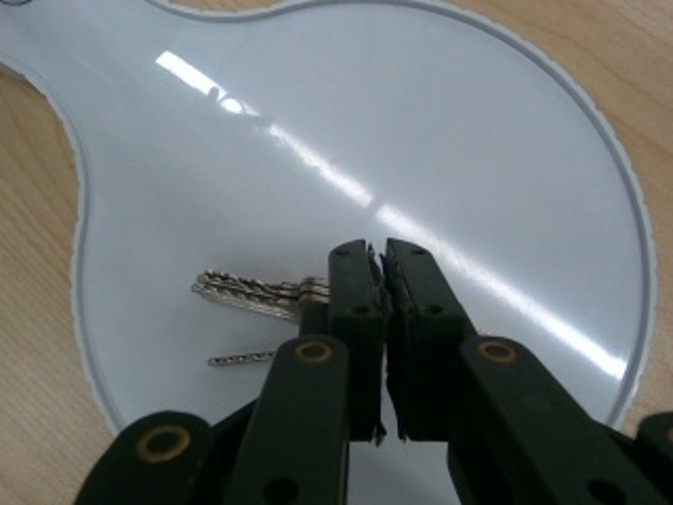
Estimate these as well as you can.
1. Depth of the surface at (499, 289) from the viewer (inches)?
roughly 5.3 in
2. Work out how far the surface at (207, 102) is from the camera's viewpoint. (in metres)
roughly 0.142 m
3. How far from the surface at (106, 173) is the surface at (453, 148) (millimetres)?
roughly 106 mm
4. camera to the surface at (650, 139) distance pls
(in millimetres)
roughly 144 mm
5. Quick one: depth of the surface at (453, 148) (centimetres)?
roughly 13.7 cm
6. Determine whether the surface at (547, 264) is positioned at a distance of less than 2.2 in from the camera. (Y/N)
N
